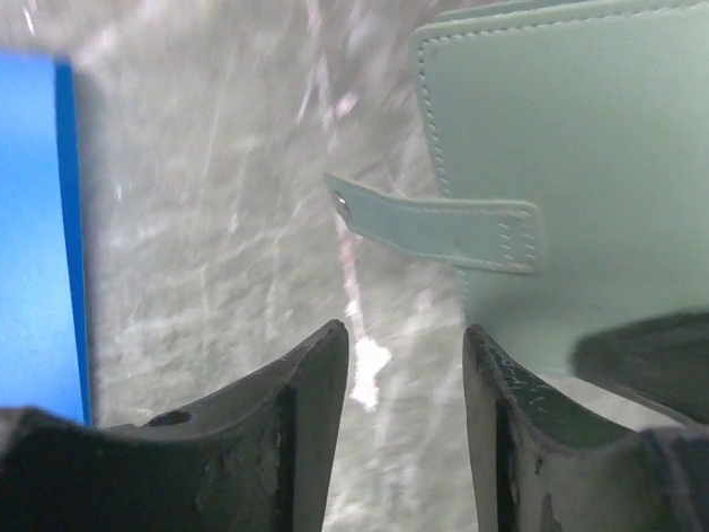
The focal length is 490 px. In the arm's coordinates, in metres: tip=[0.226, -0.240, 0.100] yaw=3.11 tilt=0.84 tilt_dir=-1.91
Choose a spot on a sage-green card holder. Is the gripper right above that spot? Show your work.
Sage-green card holder: pixel (600, 102)
Going straight down, the gripper lands at: (349, 290)
Error right in the picture: about 0.022 m
Error up in the picture: about 0.057 m
Picture right, in the arm's axes = (cos(yaw), sin(yaw)) = (cos(3.11), sin(3.11)) = (-1.000, 0.032)
Picture up, in the arm's axes = (-sin(yaw), cos(yaw)) = (-0.032, -1.000)
Move = error right * picture right + error up * picture up = 0.022 * (-1.000, 0.032) + 0.057 * (-0.032, -1.000) = (-0.024, -0.056) m
New position = tip + move = (0.226, -0.240) + (-0.024, -0.056) = (0.202, -0.296) m
Length of the move = sqrt((-0.024)^2 + (-0.056)^2) = 0.061 m
Lined up (within 0.02 m)? 0.061 >= 0.02, so no
